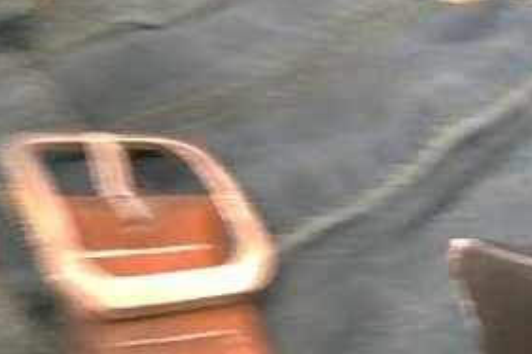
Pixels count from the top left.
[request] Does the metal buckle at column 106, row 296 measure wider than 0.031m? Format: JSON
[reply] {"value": true}
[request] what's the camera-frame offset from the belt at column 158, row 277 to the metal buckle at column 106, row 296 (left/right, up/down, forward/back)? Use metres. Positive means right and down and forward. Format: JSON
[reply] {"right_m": -0.009, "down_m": 0.002, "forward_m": -0.007}
